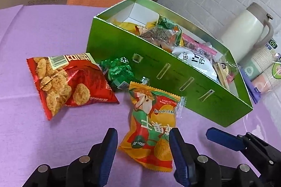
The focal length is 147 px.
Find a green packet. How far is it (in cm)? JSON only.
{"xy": [118, 72], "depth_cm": 16.0}
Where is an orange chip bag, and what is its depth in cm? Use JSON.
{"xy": [149, 131], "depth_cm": 14.9}
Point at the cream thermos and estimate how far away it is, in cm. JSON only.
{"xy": [247, 29], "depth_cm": 37.0}
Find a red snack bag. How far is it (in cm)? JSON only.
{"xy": [67, 81], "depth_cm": 12.2}
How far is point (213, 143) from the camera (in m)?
0.212
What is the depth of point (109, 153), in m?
0.085
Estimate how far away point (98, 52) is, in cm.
19.0
